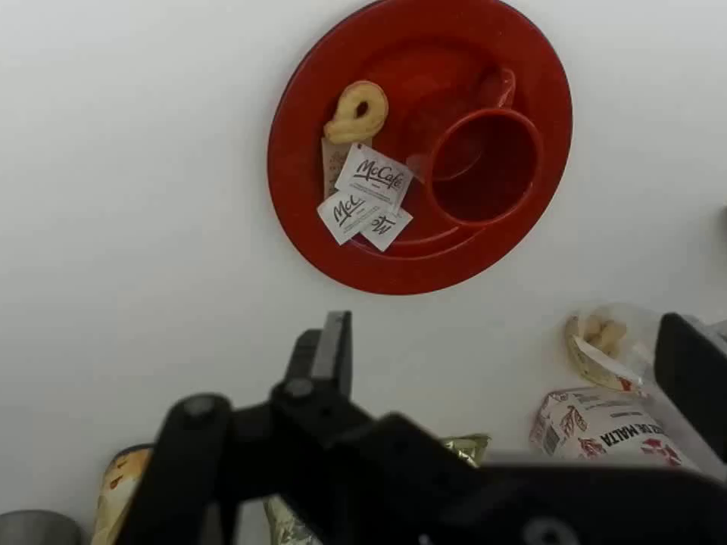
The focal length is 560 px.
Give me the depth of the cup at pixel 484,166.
0.469 m
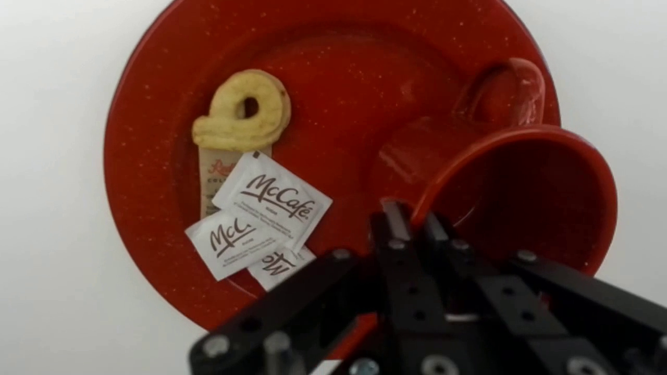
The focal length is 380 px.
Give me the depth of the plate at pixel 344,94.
0.224 m
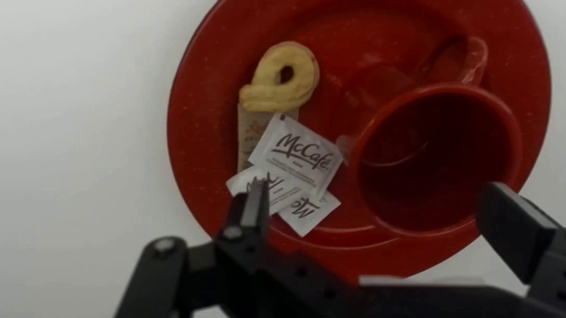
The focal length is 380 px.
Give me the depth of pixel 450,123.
0.256 m
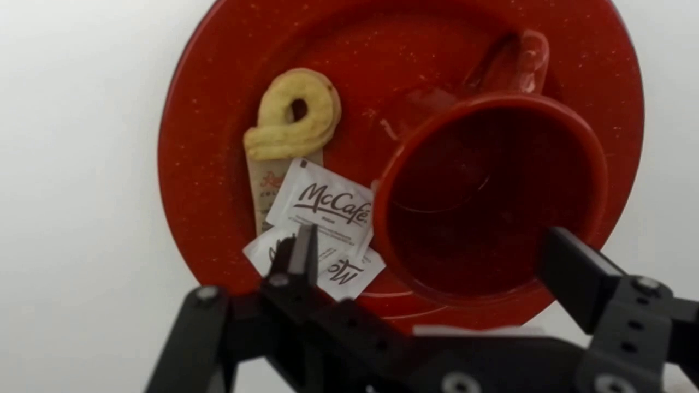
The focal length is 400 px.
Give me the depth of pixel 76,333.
0.277 m
